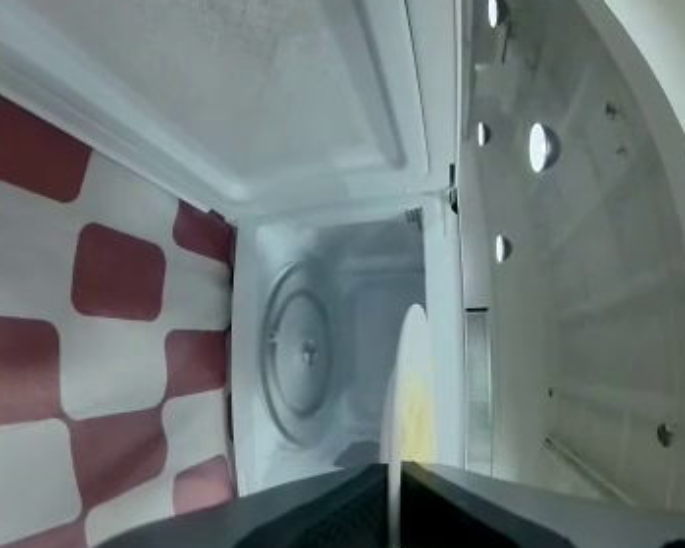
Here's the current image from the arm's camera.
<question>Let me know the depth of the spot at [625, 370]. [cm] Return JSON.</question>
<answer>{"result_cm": 253.5}</answer>
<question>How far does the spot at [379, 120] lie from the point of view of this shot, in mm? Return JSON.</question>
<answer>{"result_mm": 184}</answer>
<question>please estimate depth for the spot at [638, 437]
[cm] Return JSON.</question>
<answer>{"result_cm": 203.3}</answer>
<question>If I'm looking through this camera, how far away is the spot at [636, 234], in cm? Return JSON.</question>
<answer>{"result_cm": 234.8}</answer>
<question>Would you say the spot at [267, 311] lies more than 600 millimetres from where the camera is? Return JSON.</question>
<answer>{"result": false}</answer>
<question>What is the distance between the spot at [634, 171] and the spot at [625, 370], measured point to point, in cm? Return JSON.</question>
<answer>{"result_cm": 236.0}</answer>
